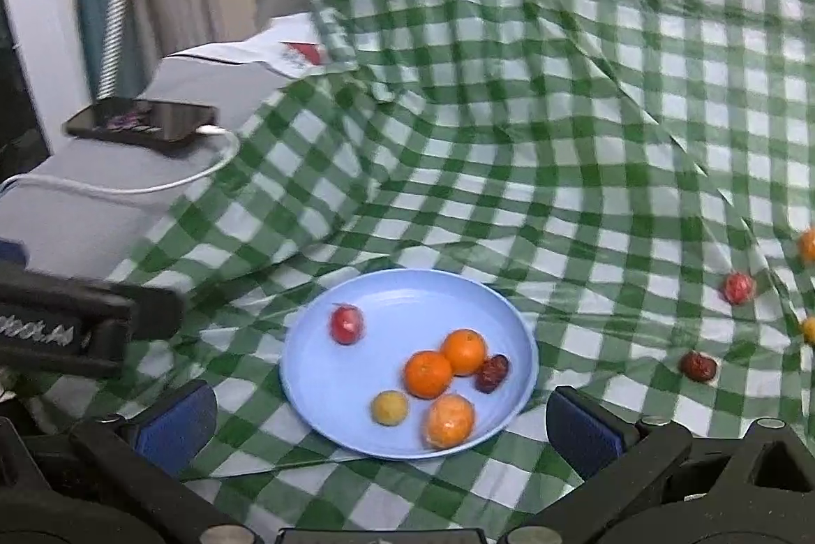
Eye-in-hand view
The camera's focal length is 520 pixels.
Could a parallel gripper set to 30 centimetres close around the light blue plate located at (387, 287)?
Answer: yep
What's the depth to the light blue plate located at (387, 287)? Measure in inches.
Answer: about 18.8 inches
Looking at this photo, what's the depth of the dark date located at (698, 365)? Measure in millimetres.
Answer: about 372 millimetres
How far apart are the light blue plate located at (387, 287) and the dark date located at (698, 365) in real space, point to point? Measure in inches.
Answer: about 11.2 inches
